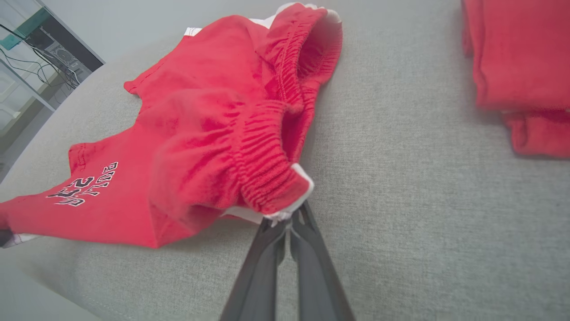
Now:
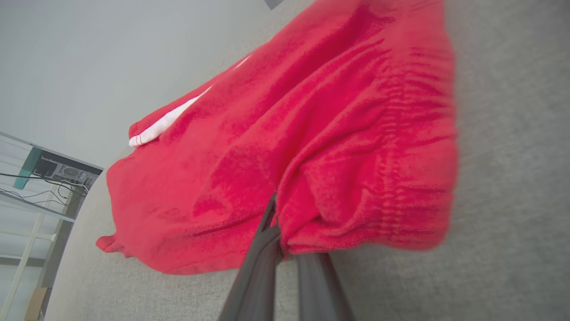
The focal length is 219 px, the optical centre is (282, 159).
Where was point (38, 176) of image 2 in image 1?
[29, 44]
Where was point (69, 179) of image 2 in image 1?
[59, 61]
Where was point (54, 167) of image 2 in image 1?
[49, 43]
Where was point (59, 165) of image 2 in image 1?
[55, 43]
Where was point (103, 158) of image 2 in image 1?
[106, 50]
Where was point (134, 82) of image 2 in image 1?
out of view
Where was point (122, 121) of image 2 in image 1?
[140, 21]
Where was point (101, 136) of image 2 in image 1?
[114, 28]
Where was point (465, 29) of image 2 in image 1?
[414, 17]
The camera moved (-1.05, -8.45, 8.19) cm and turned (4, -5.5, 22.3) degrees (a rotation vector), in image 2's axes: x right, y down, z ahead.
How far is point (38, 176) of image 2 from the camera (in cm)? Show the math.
Match in image 1: (29, 44)
Lens distortion: too large to triangulate
Estimated depth ≈ 101.0 cm
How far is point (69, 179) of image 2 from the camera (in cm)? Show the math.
Match in image 1: (59, 61)
Lens distortion: too large to triangulate
Estimated depth ≈ 110.9 cm
